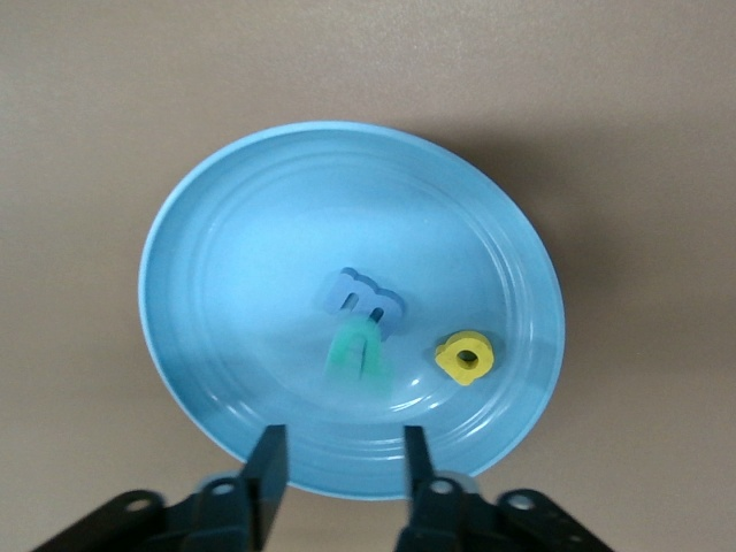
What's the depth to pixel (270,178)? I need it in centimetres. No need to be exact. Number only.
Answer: 19
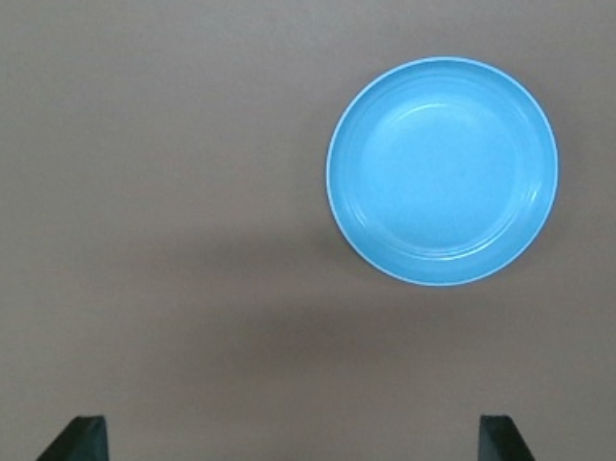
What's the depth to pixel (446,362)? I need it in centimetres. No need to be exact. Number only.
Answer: 59
